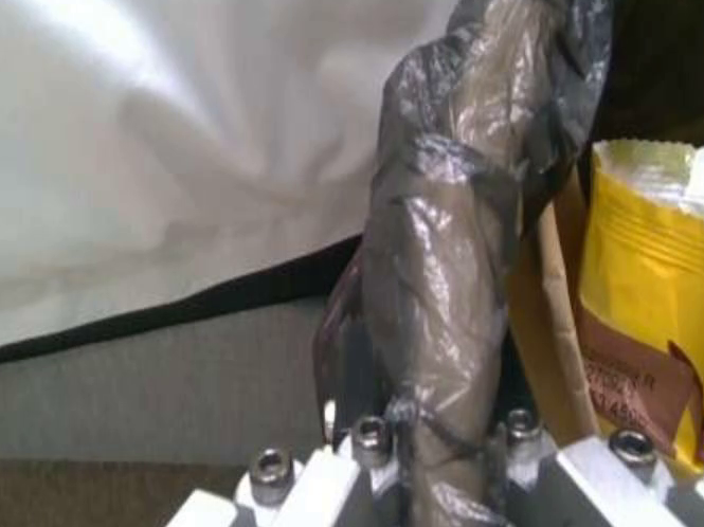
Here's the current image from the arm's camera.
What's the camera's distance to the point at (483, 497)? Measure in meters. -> 0.099 meters
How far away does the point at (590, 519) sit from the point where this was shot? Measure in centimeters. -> 7.9 centimeters
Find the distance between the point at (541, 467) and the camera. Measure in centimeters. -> 9.0 centimeters
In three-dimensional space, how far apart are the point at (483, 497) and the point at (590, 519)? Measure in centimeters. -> 2.4 centimeters
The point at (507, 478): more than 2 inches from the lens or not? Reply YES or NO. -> YES
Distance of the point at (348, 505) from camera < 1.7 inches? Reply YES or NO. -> NO
